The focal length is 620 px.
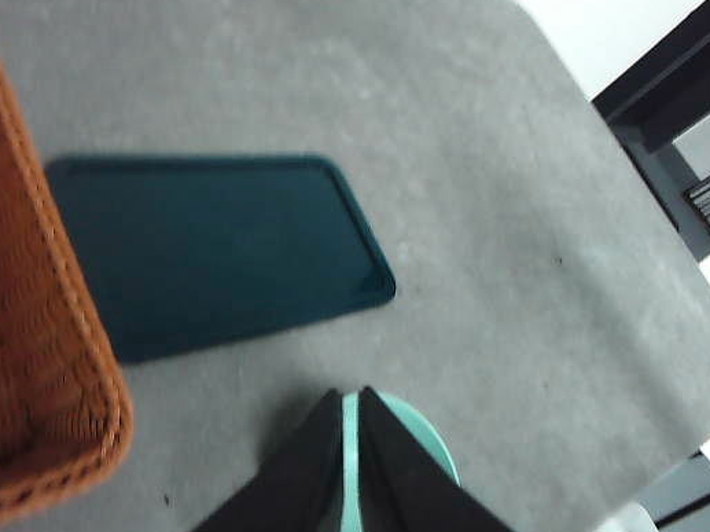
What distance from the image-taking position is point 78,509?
34.2cm

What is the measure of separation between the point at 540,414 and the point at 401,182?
26.8cm

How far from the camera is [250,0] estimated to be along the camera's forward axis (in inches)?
26.59

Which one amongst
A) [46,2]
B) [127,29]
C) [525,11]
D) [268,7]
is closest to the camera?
[46,2]

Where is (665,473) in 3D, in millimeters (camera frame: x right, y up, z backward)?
(320, -214, -651)

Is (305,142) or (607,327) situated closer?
(305,142)

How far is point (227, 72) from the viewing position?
1.948 feet

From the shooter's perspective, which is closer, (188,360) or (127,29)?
(188,360)

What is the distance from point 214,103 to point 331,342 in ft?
0.801

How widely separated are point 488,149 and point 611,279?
22.9cm

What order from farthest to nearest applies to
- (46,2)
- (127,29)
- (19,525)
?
(127,29) > (46,2) > (19,525)

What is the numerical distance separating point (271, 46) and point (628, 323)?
529 millimetres

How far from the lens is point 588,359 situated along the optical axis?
0.679m

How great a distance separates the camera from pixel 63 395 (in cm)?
33.5

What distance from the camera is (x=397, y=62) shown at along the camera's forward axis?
0.784 m

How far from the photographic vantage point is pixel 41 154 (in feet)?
1.439

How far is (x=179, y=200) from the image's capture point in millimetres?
480

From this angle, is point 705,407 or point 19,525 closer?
point 19,525

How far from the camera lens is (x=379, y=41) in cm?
78.5

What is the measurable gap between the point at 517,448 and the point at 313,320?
0.711 feet

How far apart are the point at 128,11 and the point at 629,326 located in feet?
2.130

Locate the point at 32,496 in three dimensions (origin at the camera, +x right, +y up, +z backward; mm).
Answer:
(-144, -103, -280)

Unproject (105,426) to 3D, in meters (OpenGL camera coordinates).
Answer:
(-0.126, -0.081, -0.318)
